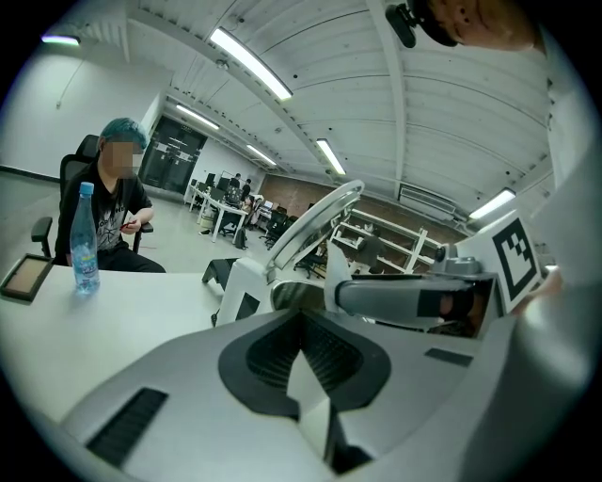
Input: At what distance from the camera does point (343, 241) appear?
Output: ~11.7 ft
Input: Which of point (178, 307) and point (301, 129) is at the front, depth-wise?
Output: point (178, 307)
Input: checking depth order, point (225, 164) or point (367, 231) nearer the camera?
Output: point (367, 231)
